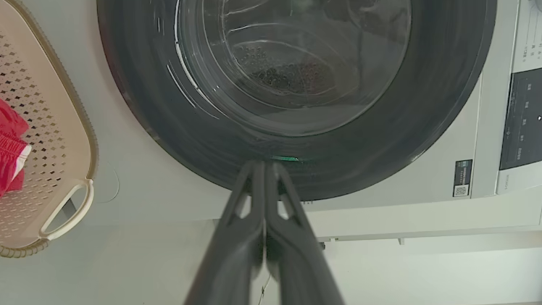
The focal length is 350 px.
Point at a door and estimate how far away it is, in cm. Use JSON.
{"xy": [290, 25], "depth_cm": 48.3}
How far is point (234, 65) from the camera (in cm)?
50.7
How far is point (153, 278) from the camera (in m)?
1.008
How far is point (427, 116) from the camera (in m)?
0.439
